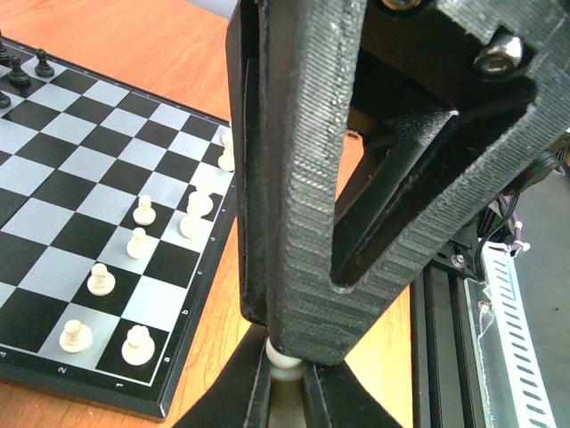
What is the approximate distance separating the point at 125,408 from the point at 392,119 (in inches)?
7.86

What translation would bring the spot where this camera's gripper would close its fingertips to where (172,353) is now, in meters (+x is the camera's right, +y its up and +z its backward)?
(-0.068, -0.050, -0.117)

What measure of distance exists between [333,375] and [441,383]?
26.5 centimetres

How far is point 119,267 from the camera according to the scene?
23.4cm

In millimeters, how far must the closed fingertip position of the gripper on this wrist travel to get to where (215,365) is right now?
158

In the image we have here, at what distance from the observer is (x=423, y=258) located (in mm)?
66

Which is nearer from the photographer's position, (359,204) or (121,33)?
(359,204)

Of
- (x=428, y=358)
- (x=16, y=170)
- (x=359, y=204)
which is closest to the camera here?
(x=359, y=204)

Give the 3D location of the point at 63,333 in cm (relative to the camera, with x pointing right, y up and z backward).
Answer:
(-12.3, -6.7, -19.5)

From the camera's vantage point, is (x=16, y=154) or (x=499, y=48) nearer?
(x=499, y=48)

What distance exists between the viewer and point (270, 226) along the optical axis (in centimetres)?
6.1

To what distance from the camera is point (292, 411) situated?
75 millimetres

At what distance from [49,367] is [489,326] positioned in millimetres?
356

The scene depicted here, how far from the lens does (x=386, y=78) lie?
0.087 m

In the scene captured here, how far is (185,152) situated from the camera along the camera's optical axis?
32.5 cm

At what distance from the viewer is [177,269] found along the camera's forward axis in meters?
0.248

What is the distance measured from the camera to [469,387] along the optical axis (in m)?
0.282

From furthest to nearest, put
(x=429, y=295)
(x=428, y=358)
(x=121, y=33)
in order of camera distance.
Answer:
(x=121, y=33) → (x=429, y=295) → (x=428, y=358)

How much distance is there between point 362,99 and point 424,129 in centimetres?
1.7

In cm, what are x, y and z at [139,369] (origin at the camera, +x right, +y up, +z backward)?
(-8.3, -9.0, -20.1)

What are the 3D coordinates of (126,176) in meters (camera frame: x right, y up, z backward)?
(-0.128, 0.032, -0.285)

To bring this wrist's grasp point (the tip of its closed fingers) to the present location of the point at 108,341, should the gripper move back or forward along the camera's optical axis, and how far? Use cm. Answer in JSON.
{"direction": "forward", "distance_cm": 11.0}

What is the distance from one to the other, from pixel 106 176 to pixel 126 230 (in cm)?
5.6

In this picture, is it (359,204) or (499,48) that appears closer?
(499,48)

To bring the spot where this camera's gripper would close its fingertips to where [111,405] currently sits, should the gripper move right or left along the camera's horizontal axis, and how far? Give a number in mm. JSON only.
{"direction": "left", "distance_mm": 94}

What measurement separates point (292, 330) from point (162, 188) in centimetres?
25.1

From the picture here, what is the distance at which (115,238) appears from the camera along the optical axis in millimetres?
247
